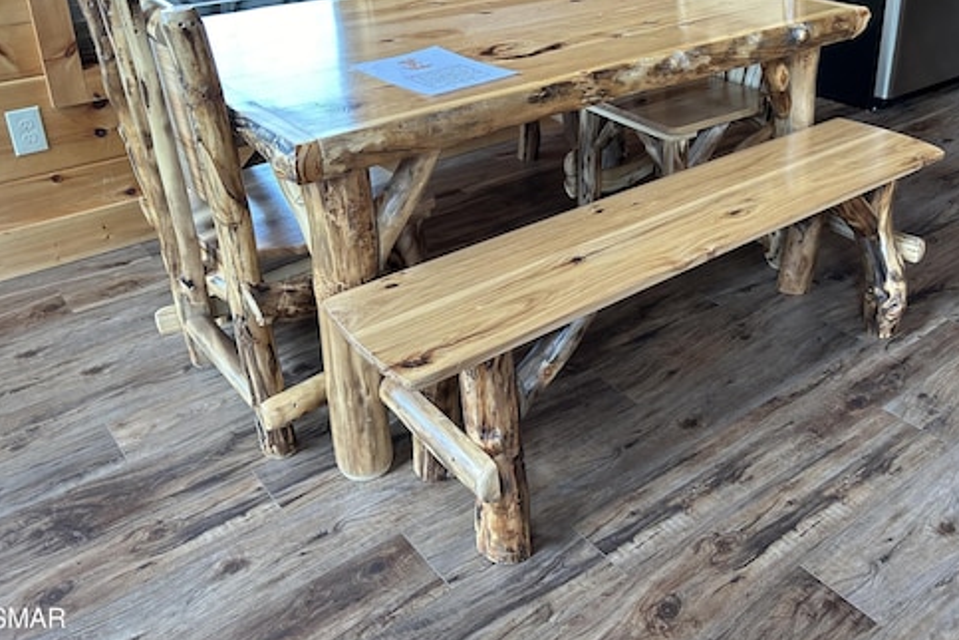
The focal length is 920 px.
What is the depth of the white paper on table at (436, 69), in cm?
185.5
